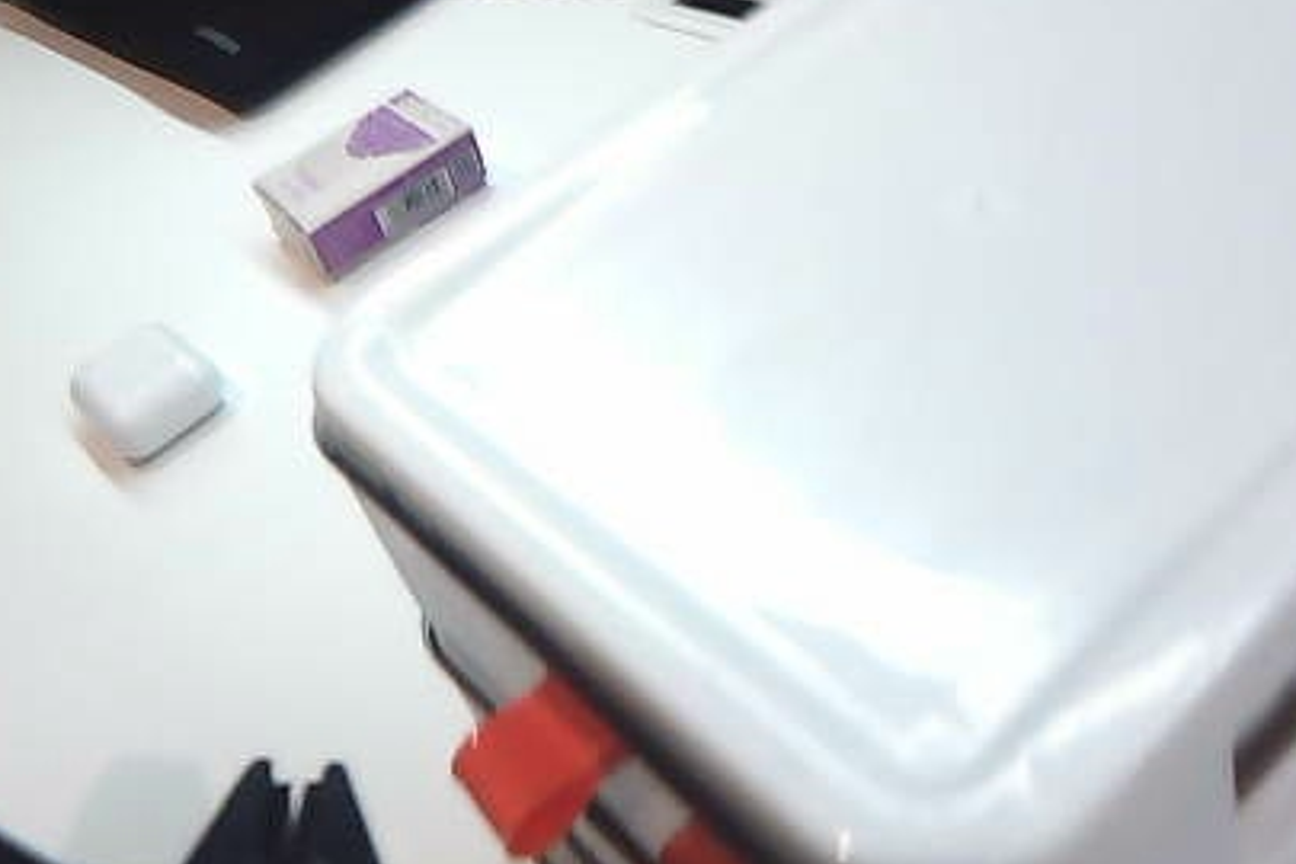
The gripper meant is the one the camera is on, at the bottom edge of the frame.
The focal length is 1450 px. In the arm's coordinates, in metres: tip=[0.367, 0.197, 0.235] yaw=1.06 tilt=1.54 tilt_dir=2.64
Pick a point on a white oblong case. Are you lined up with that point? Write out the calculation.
White oblong case: at (148, 392)
Spot straight below the gripper: below the picture
Offset right in the picture ≈ -0.153 m
Offset up in the picture ≈ 0.318 m
Picture right, in the arm's axes = (cos(yaw), sin(yaw)) = (cos(1.06), sin(1.06)) = (0.489, 0.872)
Picture up, in the arm's axes = (-sin(yaw), cos(yaw)) = (-0.872, 0.489)
Move = offset right × picture right + offset up × picture up = -0.153 × (0.489, 0.872) + 0.318 × (-0.872, 0.489) = (-0.352, 0.022) m
Goal = tip + move = (0.367, 0.197) + (-0.352, 0.022) = (0.015, 0.219) m
Distance to move = √((-0.352)² + 0.022²) = 0.353 m
Lined up (within 0.02 m)? 0.353 ≥ 0.02, so no
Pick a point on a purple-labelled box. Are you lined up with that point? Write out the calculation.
Purple-labelled box: at (372, 187)
Spot straight below the gripper: below the picture
Offset right in the picture ≈ -0.074 m
Offset up in the picture ≈ 0.390 m
Picture right, in the arm's axes = (cos(yaw), sin(yaw)) = (cos(1.06), sin(1.06)) = (0.489, 0.872)
Picture up, in the arm's axes = (-sin(yaw), cos(yaw)) = (-0.872, 0.489)
Move = offset right × picture right + offset up × picture up = -0.074 × (0.489, 0.872) + 0.390 × (-0.872, 0.489) = (-0.376, 0.126) m
Goal = tip + move = (0.367, 0.197) + (-0.376, 0.126) = (-0.009, 0.323) m
Distance to move = √((-0.376)² + 0.126²) = 0.397 m
Lined up (within 0.02 m)? 0.397 ≥ 0.02, so no
